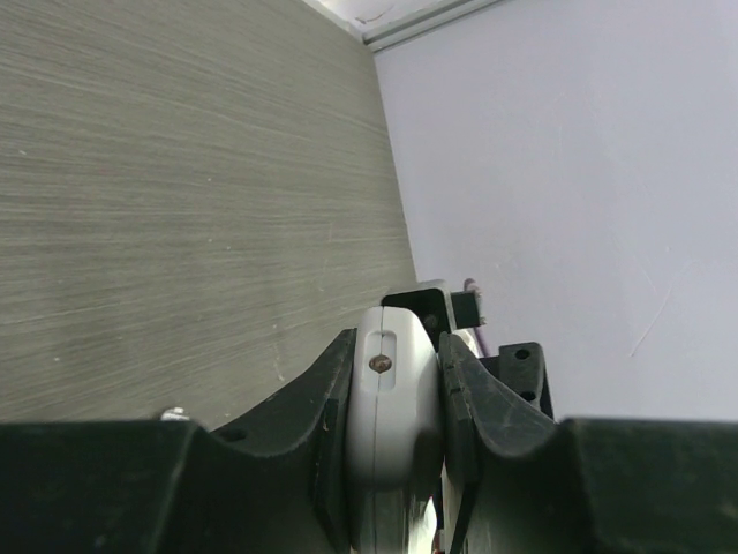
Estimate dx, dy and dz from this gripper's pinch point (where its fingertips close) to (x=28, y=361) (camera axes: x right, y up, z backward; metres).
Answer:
(-0.212, -0.032, -0.163)

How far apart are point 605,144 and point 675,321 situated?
277mm

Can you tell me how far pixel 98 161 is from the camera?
1.233 ft

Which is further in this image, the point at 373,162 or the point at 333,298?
the point at 373,162

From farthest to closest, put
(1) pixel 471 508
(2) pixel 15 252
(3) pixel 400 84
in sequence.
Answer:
1. (3) pixel 400 84
2. (2) pixel 15 252
3. (1) pixel 471 508

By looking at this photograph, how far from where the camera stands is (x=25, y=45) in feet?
1.136

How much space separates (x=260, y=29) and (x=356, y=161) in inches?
8.52

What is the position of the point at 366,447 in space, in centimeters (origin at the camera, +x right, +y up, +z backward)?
(0.0, -3.3, -9.7)

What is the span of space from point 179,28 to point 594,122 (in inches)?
22.23

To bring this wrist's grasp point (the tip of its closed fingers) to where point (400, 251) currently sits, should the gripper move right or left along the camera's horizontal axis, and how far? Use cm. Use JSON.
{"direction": "right", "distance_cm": 4.4}

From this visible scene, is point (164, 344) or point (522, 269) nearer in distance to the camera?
point (164, 344)

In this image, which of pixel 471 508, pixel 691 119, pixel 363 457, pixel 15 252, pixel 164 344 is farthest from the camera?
pixel 691 119

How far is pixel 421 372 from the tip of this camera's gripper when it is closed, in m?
0.039

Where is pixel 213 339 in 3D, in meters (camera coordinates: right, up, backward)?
(-0.132, -0.054, -0.437)

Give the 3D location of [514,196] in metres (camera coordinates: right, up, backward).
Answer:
(0.231, 0.127, -0.773)

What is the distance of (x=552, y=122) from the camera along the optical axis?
740 mm

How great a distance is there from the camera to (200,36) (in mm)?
491

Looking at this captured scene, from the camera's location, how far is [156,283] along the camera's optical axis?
39.8 centimetres

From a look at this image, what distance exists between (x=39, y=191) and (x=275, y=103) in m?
0.298

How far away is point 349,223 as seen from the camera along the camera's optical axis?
0.676 m

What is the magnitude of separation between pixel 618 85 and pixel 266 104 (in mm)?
502

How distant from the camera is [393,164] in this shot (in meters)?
0.847

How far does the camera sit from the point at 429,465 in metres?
0.103

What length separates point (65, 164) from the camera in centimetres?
35.3

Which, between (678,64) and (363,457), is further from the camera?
(678,64)

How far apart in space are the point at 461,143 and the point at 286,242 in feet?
1.289

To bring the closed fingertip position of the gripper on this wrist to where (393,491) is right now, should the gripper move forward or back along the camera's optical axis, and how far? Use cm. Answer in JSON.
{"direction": "back", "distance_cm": 5.3}
